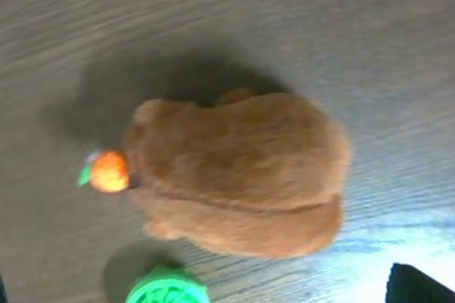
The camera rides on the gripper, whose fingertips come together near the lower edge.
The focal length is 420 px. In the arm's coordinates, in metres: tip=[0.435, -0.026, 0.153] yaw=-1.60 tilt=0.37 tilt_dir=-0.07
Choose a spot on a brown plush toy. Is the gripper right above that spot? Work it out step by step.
Brown plush toy: pixel (241, 163)
Spot straight below the gripper: (182, 207)
Error right in the picture ≈ 0.024 m
Error up in the picture ≈ 0.020 m
Picture right, in the arm's axes = (cos(yaw), sin(yaw)) = (cos(-1.60), sin(-1.60)) = (-0.029, -1.000)
Picture up, in the arm's axes = (-sin(yaw), cos(yaw)) = (1.000, -0.029)
Move = error right * picture right + error up * picture up = 0.024 * (-0.029, -1.000) + 0.020 * (1.000, -0.029) = (0.019, -0.025) m
New position = tip + move = (0.435, -0.026) + (0.019, -0.025) = (0.454, -0.051) m
Distance to move = sqrt(0.019^2 + (-0.025)^2) = 0.031 m
Lined up (within 0.02 m)? 0.031 >= 0.02, so no
